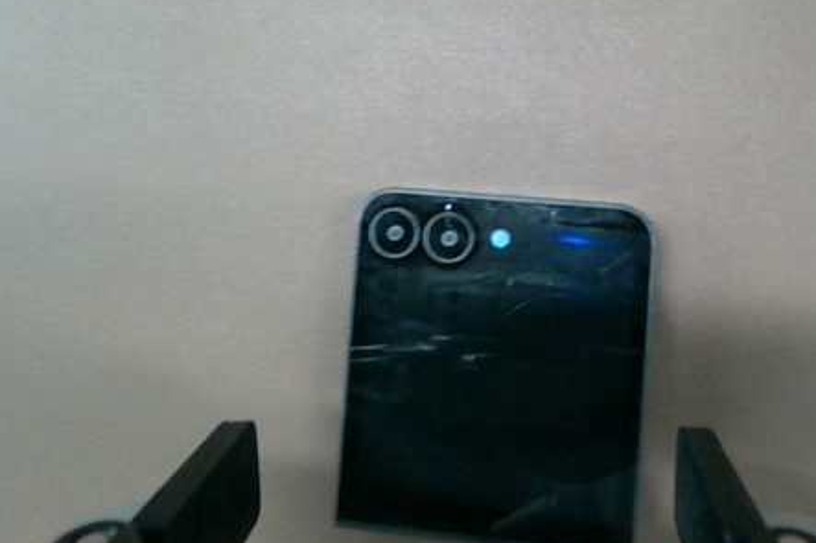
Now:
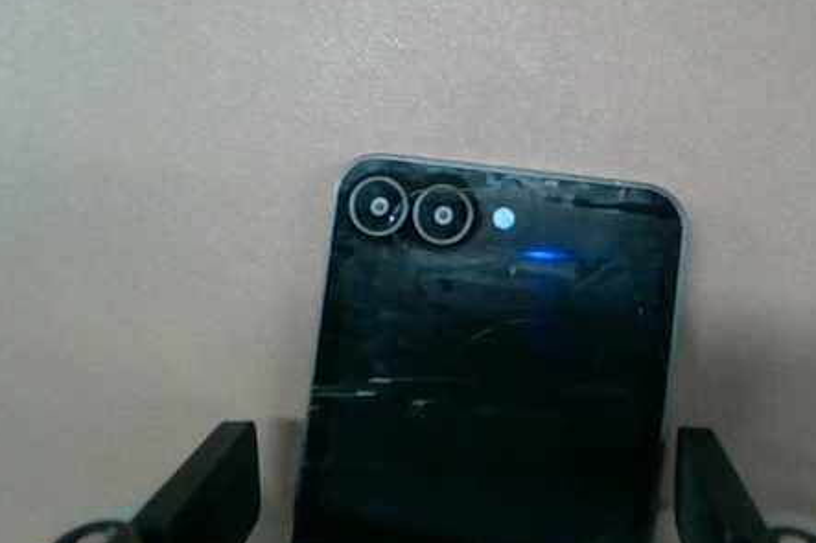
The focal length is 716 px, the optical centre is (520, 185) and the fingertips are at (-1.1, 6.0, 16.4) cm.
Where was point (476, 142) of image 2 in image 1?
[475, 172]
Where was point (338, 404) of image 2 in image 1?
[368, 400]
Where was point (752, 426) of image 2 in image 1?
[727, 406]
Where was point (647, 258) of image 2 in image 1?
[623, 268]
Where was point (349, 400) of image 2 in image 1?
[378, 397]
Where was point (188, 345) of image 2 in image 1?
[238, 355]
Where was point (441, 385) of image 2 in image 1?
[452, 382]
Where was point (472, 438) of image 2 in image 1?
[482, 424]
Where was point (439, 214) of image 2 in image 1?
[445, 237]
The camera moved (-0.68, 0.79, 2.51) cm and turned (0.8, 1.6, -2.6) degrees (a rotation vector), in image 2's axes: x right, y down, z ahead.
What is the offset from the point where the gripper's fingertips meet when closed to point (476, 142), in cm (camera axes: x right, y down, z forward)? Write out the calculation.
Match in image 1: (475, 172)
Lens distortion: small
Without the rotation = (475, 172) rotated by (-0.8, -1.6, 2.6) degrees = (455, 179)
Parallax in y = 179 − 142 = 37 px
Pixels from centre = 179 − 185 = -6 px
Depth = (focal length × move down − pixels from centre × move ahead) ÷ parallax = (716 × 0.79 − (-6) × 2.51) ÷ 37 = (565.64 − (-15.06)) ÷ 37 = 580.7 ÷ 37 = 15.7 cm
Right of the camera = (x − centre x) × depth ÷ focal length = (476 − 520) × 15.7 ÷ 716 = -1.0 cm
Down from the camera = (y − centre y) × depth ÷ focal length = (142 − 185) × 15.7 ÷ 716 = -0.9 cm
From the fingertips = (right, down, depth) − fingertips = (-1.0, -0.9, 15.7) − (-1.1, 6.0, 16.4) = (0.1, -6.9, -0.7) cm
Would closing now pinch that exact spot? no
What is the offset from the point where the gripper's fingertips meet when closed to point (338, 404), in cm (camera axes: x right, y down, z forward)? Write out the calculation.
Match in image 1: (368, 400)
Lens distortion: small
Without the rotation = (368, 400) rotated by (-0.8, -1.6, 2.6) degrees = (336, 405)
Parallax in x = 336 − 338 = -2 px, too small to triangulate
Estimated depth ≈ 14.5 cm
Right of the camera = (x − centre x) × depth ÷ focal length = (338 − 520) × 14.5 ÷ 716 = -3.7 cm
Down from the camera = (y − centre y) × depth ÷ focal length = (404 − 185) × 14.5 ÷ 716 = 4.4 cm
From the fingertips = (right, down, depth) − fingertips = (-3.7, 4.4, 14.5) − (-1.1, 6.0, 16.4) = (-2.6, -1.6, -1.9) cm
Would closing now pinch that exact spot? maybe
